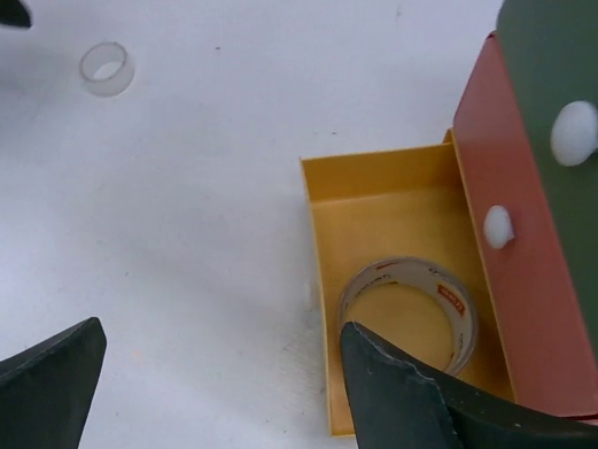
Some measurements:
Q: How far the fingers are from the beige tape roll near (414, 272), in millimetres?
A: About 197 millimetres.
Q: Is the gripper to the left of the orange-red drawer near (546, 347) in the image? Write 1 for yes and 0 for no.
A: 1
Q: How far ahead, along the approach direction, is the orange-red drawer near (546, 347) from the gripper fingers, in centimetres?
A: Roughly 2.0 centimetres.
